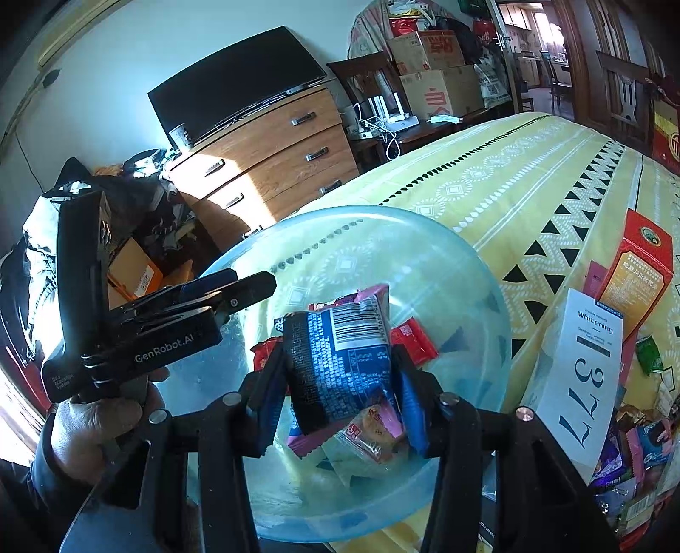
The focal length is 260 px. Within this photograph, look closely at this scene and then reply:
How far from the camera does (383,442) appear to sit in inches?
8.04

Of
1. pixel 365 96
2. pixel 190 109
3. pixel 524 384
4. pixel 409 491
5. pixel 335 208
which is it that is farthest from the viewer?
pixel 365 96

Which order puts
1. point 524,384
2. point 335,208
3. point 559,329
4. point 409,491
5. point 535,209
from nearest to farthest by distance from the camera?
point 409,491
point 559,329
point 524,384
point 335,208
point 535,209

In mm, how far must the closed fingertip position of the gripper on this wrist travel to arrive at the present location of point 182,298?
140

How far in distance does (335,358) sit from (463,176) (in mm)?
570

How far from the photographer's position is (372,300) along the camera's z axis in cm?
11.2

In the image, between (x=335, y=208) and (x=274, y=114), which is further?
(x=274, y=114)

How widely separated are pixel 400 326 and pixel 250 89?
48.16 inches

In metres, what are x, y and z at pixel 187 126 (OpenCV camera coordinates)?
(-0.668, -0.683, 0.856)

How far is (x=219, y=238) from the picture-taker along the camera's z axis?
41.82 inches

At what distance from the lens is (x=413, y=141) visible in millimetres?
1153

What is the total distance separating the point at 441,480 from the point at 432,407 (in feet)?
0.09

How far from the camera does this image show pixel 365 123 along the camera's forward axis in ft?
3.76

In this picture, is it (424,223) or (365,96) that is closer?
(424,223)

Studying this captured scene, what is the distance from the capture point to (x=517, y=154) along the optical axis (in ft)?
1.68

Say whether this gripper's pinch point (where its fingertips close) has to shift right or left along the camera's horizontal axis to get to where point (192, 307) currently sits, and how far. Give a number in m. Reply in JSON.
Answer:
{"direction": "left", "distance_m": 0.080}

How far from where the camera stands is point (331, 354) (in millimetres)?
97

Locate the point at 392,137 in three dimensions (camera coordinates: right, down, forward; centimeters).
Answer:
(25.9, -71.0, 112.2)

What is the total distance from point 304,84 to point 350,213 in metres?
1.01

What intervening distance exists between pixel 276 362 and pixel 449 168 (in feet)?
2.04

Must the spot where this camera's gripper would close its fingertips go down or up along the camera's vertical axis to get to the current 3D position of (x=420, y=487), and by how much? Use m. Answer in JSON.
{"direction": "down", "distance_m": 0.074}

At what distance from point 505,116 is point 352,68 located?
3.695 ft

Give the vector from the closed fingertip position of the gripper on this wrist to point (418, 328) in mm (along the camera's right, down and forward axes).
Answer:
(92, 18, 165)

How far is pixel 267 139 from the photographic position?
922mm

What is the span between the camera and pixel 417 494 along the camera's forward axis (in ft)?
0.33

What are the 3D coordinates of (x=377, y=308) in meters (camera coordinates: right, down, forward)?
(0.016, 0.011, 0.110)

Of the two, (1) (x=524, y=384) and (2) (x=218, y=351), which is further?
(2) (x=218, y=351)
